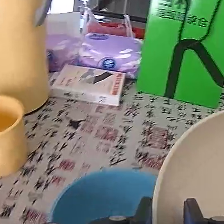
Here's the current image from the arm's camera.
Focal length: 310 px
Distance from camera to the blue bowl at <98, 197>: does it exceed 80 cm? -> no
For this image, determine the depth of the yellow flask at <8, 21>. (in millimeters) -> 430 mm
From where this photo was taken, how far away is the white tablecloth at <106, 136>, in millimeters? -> 499 mm
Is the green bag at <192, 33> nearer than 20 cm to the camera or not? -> no
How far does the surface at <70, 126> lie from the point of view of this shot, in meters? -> 0.513 m
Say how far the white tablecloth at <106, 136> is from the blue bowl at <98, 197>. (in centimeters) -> 17.5 cm
